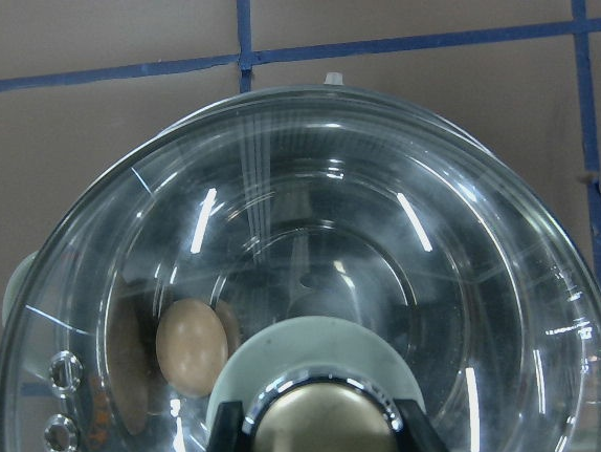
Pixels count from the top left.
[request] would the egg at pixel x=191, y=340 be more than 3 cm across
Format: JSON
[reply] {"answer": true}
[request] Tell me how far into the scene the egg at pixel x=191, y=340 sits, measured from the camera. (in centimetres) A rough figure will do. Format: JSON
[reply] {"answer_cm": 27}
